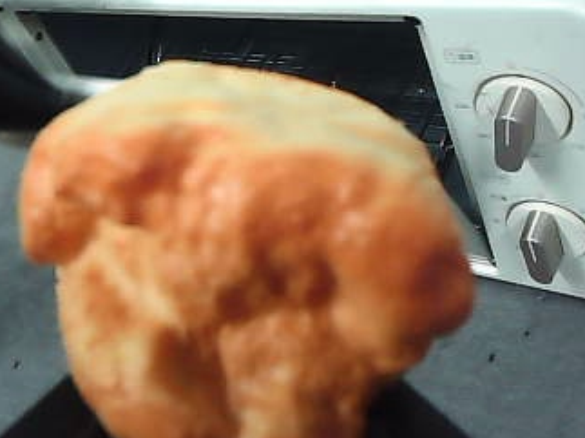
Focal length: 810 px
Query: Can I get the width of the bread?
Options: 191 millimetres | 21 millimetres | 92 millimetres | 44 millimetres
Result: 44 millimetres
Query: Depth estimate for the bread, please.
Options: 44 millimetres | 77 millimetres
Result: 77 millimetres
